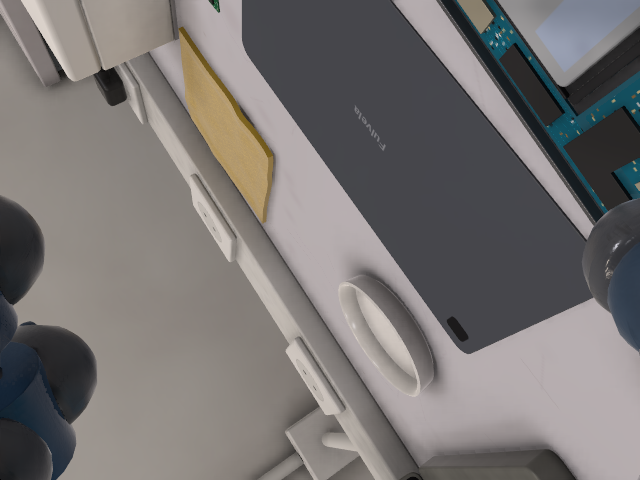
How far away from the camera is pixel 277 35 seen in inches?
13.14

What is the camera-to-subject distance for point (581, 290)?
0.218m

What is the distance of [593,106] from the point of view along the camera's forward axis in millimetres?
168

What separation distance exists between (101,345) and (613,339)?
2.713 feet

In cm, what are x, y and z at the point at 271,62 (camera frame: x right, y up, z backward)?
(-2.9, 10.8, -36.2)

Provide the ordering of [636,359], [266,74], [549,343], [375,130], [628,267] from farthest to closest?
1. [266,74]
2. [375,130]
3. [549,343]
4. [636,359]
5. [628,267]

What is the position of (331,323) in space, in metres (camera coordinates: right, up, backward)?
(0.011, -0.080, -0.569)

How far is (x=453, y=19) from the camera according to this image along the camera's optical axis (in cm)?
19.5

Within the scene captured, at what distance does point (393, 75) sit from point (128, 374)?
773 millimetres

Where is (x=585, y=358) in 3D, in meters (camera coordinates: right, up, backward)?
(0.107, -0.048, -0.240)

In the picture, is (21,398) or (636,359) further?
(636,359)

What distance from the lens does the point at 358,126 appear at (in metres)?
0.305

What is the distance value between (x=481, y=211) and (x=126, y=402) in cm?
77.6

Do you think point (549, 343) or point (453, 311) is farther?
point (453, 311)

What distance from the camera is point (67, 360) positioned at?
11.4 centimetres

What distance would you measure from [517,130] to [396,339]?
24.0cm

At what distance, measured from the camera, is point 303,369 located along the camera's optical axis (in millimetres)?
613

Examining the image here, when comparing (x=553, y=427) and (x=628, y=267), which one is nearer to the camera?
(x=628, y=267)

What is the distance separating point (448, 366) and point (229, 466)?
61.3 cm

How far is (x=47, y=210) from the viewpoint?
0.957m

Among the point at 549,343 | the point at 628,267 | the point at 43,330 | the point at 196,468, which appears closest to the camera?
the point at 628,267

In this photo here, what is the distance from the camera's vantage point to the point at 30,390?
0.337 ft

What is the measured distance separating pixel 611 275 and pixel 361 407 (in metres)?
0.489
